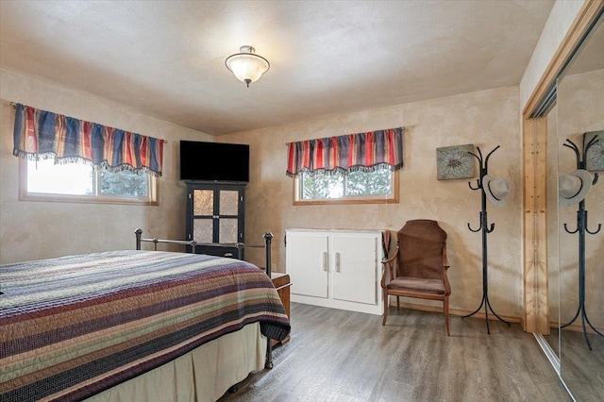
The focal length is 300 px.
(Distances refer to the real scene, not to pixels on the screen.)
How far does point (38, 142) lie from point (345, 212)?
351cm

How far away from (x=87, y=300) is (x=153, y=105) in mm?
3170

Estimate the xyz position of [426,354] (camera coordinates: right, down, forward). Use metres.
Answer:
(0.99, 1.22, 2.40)

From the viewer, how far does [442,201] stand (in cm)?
353

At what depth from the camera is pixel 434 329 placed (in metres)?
2.92

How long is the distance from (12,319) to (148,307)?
0.46 m

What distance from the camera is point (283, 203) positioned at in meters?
4.59

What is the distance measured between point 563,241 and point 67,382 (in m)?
2.78

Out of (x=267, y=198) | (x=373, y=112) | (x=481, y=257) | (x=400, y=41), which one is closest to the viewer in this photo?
(x=400, y=41)

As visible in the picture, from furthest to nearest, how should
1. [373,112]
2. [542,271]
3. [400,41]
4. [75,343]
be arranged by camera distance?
[373,112] → [542,271] → [400,41] → [75,343]

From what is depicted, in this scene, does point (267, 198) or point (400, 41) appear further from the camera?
point (267, 198)

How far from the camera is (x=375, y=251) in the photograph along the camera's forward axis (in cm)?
346

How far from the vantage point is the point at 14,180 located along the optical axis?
293 centimetres

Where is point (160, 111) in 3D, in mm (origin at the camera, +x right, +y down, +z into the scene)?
(-1879, -1188, 4016)

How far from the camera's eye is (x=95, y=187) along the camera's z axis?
11.8 ft

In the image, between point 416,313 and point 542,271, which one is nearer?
point 542,271

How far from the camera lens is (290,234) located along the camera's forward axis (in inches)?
158

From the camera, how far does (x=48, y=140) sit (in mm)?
3115

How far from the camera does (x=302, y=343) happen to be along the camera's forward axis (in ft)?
8.64

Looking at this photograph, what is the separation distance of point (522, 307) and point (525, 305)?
17 cm

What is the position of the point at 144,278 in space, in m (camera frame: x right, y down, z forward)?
(-0.81, 0.40, 1.56)

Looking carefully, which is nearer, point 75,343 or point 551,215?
point 75,343

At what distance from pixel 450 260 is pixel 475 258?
25 centimetres
